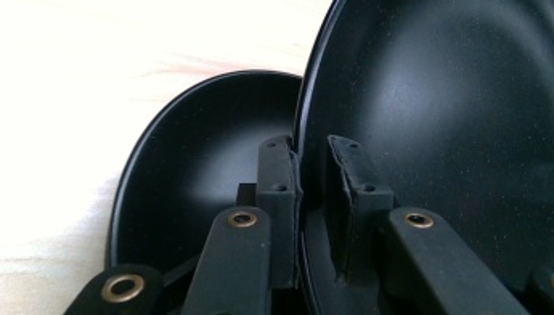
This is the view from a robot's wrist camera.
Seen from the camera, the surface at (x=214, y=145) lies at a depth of 17.8 centimeters.
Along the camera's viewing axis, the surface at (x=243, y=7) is 29.8 centimeters out.
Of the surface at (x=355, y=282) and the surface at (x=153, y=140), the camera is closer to the surface at (x=355, y=282).
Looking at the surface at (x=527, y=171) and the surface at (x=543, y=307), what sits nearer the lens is the surface at (x=543, y=307).
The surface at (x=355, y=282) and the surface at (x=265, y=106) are 13.4 centimeters apart.
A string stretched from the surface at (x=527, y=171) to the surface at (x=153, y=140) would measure 18.8 centimeters.
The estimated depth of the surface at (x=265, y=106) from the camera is 20.0 centimeters.
